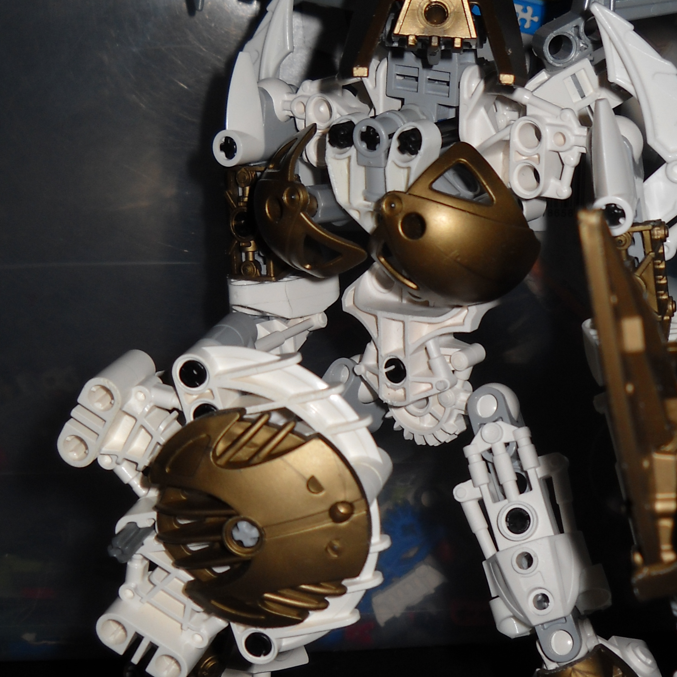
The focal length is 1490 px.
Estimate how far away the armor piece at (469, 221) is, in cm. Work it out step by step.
Opposite edges: (415, 179), (501, 297)
True size: about 2.7 cm
Apparent size = sqrt((501 - 415)^2 + (297 - 179)^2) = 146 px
Distance from the camera = focal length * true size / apparent size = 1490 * 2.7 / 146 = 27.6 cm
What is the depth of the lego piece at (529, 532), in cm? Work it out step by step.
Opposite edges: (489, 421), (556, 620)
True size: about 3.9 cm
Apparent size = sqrt((556 - 489)^2 + (620 - 421)^2) = 210 px
Distance from the camera = focal length * true size / apparent size = 1490 * 3.9 / 210 = 27.7 cm
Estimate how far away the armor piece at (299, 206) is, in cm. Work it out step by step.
Opposite edges: (286, 141), (339, 274)
True size: about 2.7 cm
Apparent size = sqrt((339 - 286)^2 + (274 - 141)^2) = 143 px
Distance from the camera = focal length * true size / apparent size = 1490 * 2.7 / 143 = 28.1 cm
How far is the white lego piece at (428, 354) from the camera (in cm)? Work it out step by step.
Opposite edges: (440, 298), (403, 433)
True size: about 2.8 cm
Apparent size = sqrt((440 - 403)^2 + (433 - 298)^2) = 140 px
Distance from the camera = focal length * true size / apparent size = 1490 * 2.8 / 140 = 29.8 cm
